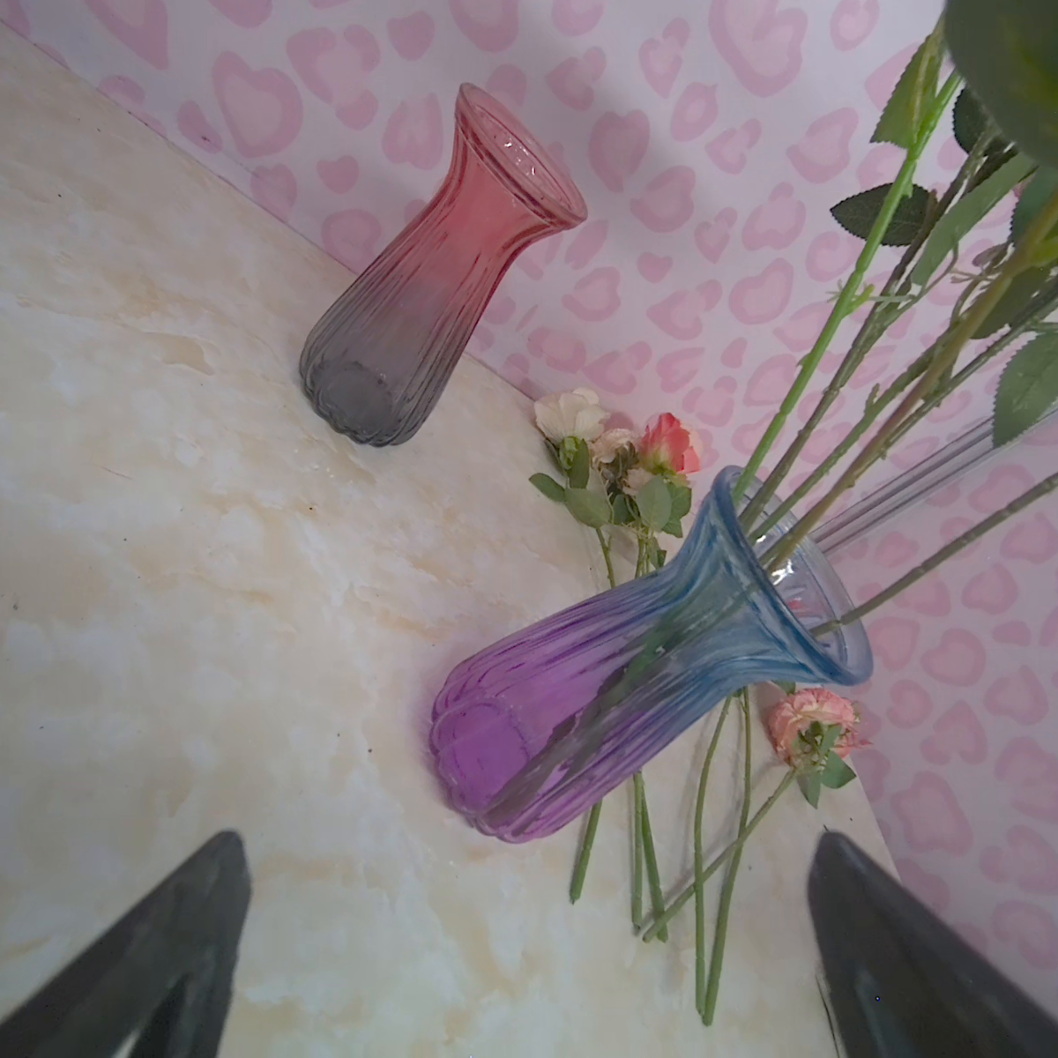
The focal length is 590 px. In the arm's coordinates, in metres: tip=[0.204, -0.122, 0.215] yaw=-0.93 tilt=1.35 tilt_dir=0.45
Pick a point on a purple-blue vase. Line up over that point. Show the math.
Purple-blue vase: pixel (577, 696)
Where the gripper would land: (111, 1053)
Error right in the image ~ 0.124 m
Error up in the image ~ 0.127 m
Image right, in the arm's axes = (cos(yaw), sin(yaw)) = (cos(-0.93), sin(-0.93)) = (0.598, -0.802)
Image up, in the arm's axes = (-sin(yaw), cos(yaw)) = (0.802, 0.598)
Move = error right * image right + error up * image up = 0.124 * (0.598, -0.802) + 0.127 * (0.802, 0.598) = (0.176, -0.024) m
Target = tip + move = (0.204, -0.122) + (0.176, -0.024) = (0.380, -0.146) m
Length of the move = sqrt(0.176**2 + (-0.024)**2) = 0.178 m
Lined up already (within 0.02 m)? 0.178 >= 0.02, so no
